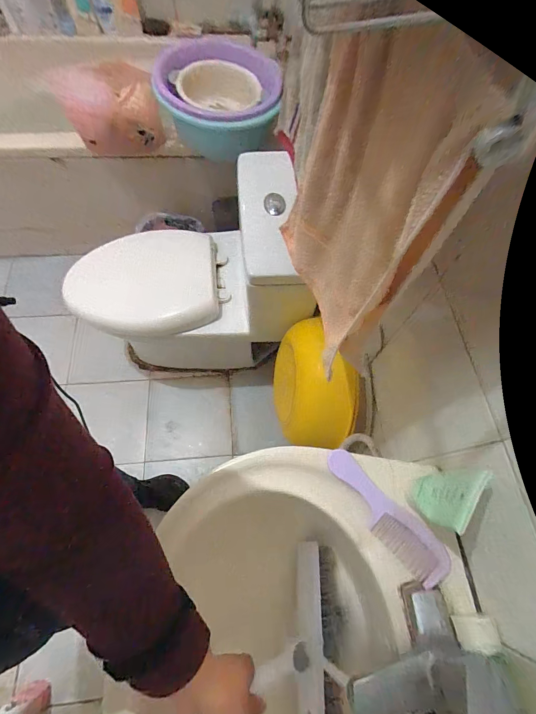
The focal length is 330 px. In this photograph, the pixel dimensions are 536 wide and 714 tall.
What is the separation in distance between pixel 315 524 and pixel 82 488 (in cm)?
37.2

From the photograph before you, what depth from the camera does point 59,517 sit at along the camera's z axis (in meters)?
0.267

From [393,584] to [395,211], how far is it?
1.403ft

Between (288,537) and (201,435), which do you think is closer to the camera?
(288,537)

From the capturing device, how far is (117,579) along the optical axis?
292 mm

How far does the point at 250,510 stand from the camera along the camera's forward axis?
1.778ft

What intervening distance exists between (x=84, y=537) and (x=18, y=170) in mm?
1371

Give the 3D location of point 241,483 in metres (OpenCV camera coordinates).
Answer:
(-0.036, 0.172, 0.450)

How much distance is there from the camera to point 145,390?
125.8cm

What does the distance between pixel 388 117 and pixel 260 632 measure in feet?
2.018

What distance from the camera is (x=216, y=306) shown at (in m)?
0.962

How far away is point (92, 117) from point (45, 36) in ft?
2.390

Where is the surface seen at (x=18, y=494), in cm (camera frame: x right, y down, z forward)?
(-19.0, 10.4, 25.0)

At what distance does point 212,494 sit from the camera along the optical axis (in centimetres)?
44.9

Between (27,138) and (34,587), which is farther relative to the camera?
(27,138)

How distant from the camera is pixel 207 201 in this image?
1.252 metres

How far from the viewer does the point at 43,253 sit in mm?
1439

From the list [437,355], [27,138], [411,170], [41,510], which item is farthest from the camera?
[27,138]

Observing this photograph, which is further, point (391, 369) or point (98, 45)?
point (98, 45)

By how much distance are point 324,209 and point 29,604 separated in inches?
19.84

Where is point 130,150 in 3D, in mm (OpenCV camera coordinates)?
(-448, -674, 1073)

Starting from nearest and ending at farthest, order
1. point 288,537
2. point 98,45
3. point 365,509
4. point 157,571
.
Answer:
point 157,571
point 365,509
point 288,537
point 98,45

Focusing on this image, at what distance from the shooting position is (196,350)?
130.8 cm
